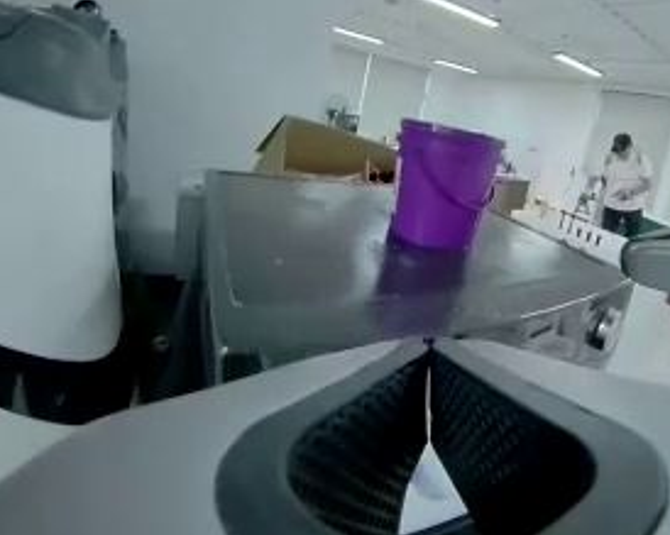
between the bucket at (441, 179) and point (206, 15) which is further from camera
Point (206, 15).
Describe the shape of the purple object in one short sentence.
It is round and tapered, wider at the top than at the base.
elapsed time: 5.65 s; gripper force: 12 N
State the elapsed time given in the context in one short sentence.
The elapsed time is 5.65 s.
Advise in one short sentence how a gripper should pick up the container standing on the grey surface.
Grip it by the rim or the handle and lift it slowly, keeping it upright.
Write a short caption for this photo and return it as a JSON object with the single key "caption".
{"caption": "A purple bucket on a grey metallic surface in a bright room, seen from above a gripper"}
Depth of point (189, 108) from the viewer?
1.45 m.
